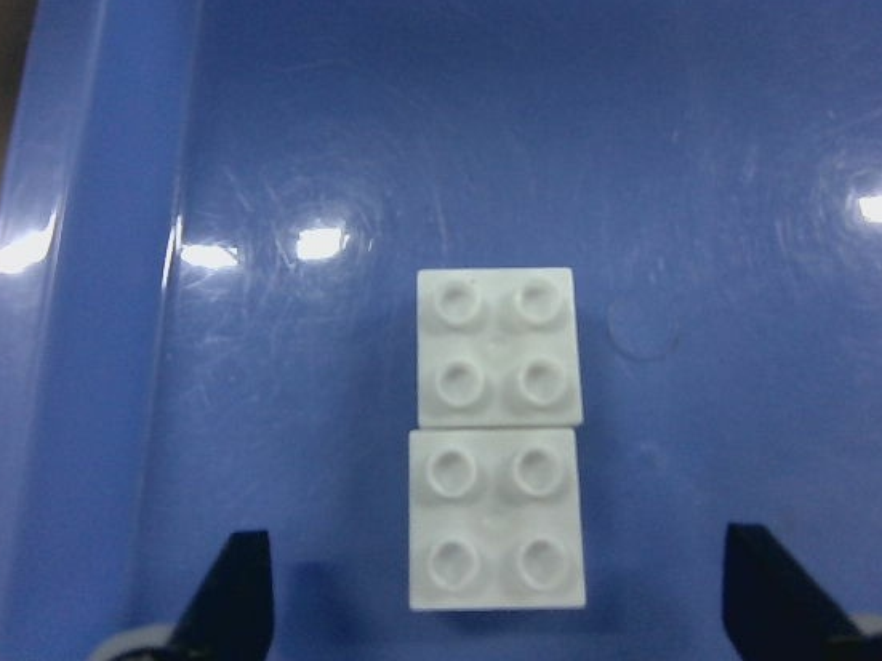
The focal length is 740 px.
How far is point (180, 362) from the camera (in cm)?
16.5
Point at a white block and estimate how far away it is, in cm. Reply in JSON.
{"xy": [493, 492], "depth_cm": 13.7}
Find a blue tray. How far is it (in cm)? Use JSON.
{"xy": [295, 108], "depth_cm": 18.4}
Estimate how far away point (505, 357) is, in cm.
14.5
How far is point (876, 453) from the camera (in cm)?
15.9
